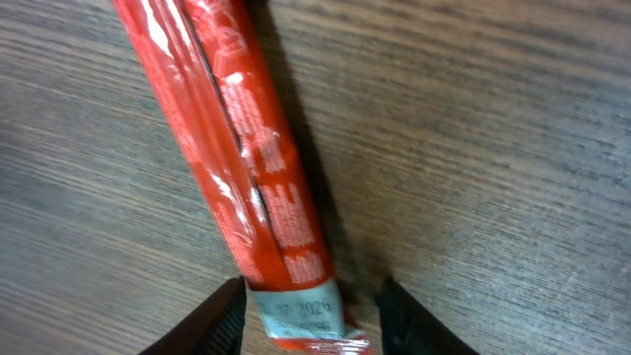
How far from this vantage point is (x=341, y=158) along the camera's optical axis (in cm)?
8.1

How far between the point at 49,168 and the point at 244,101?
0.08 m

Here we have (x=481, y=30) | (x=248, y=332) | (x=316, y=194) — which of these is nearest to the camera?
(x=481, y=30)

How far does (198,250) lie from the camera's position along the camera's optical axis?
0.10 metres

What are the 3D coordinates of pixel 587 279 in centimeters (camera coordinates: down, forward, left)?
(2.6, 7.9, -6.9)

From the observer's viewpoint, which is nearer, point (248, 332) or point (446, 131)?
point (446, 131)

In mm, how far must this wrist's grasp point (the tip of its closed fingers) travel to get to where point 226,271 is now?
31

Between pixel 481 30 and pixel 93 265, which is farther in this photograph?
pixel 93 265

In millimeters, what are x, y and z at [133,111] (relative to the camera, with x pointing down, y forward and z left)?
(-18, 89, 50)

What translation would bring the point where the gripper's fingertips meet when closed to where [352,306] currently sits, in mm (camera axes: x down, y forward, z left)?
(6, 6, -13)

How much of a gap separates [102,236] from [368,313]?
96mm

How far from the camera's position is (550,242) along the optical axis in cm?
7.7

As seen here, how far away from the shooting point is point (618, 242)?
7.4cm

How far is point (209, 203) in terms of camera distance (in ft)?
0.28

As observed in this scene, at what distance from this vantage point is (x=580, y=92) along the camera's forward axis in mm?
64

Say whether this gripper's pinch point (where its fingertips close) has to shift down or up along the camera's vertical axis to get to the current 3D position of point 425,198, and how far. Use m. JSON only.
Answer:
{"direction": "up", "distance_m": 0.029}

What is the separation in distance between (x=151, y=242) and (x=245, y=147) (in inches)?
2.35

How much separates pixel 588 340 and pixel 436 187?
0.06 metres

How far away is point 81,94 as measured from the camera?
91 millimetres

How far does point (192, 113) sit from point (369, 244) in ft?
0.19

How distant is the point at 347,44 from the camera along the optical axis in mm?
70

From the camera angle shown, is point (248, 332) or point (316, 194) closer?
point (316, 194)

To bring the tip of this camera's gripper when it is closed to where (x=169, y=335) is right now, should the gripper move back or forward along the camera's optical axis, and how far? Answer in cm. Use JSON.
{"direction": "back", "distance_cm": 3.4}

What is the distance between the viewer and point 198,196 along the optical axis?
96 millimetres

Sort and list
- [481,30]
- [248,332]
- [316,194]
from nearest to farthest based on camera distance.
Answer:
[481,30], [316,194], [248,332]

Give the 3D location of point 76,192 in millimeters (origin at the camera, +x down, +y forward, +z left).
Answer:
(5, 107, 80)

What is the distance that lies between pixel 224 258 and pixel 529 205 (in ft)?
0.29
